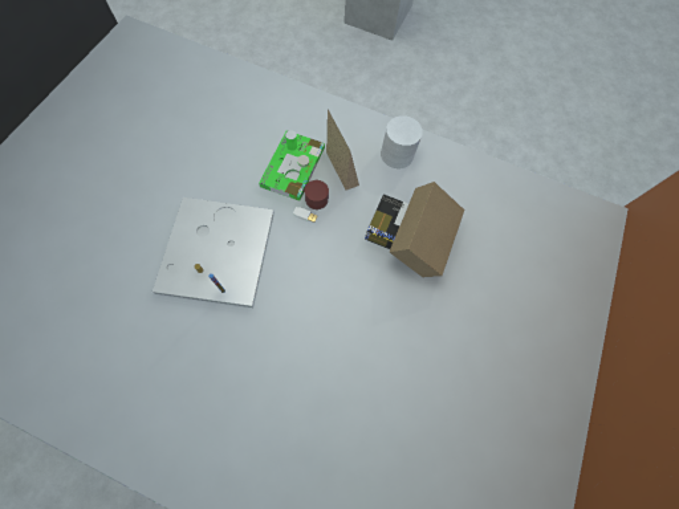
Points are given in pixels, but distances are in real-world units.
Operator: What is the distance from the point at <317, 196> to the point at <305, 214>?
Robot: About 3.4 cm.
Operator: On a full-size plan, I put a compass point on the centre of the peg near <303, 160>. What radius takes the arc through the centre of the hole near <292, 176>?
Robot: About 3.2 cm.
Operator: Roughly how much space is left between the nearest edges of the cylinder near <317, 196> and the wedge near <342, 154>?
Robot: About 3.2 cm.
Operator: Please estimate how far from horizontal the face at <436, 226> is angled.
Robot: About 33 degrees.
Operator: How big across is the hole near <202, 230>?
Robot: About 2.1 cm.
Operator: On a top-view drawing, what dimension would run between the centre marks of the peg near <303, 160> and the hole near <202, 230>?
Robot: About 19.7 cm.
